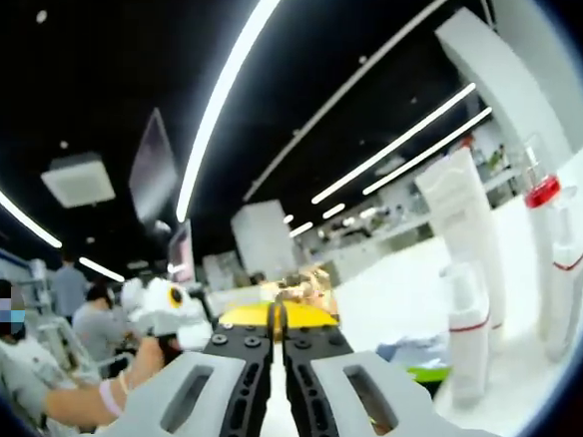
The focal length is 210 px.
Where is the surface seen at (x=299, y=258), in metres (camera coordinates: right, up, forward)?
(0.187, -0.876, 4.545)

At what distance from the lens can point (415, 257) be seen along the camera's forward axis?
2.132 ft

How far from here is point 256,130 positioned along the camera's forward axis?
281.3cm

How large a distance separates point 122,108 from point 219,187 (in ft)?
8.148

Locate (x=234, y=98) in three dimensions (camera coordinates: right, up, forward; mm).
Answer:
(-662, 1417, 2144)

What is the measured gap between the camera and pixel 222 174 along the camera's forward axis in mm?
3521

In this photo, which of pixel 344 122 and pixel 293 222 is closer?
pixel 344 122

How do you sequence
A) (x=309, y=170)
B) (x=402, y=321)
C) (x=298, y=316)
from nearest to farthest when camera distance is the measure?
(x=298, y=316) < (x=402, y=321) < (x=309, y=170)

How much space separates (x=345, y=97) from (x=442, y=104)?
7.848 ft

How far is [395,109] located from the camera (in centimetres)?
311.5

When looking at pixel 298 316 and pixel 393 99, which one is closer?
pixel 298 316

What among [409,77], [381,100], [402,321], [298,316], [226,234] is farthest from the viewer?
[226,234]

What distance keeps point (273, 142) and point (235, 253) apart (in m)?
3.147

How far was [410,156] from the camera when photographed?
4.219m

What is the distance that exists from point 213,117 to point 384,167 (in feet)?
12.925

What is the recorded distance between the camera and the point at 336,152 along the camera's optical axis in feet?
13.283

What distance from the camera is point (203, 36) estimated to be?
1230mm

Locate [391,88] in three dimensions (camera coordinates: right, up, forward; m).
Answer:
(1.617, 2.017, 2.602)

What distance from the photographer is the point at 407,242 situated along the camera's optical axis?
2368 millimetres

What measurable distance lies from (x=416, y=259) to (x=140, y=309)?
734 millimetres

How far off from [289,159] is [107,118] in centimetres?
307.9

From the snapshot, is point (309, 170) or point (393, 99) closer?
point (393, 99)

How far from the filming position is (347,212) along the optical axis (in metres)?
4.881
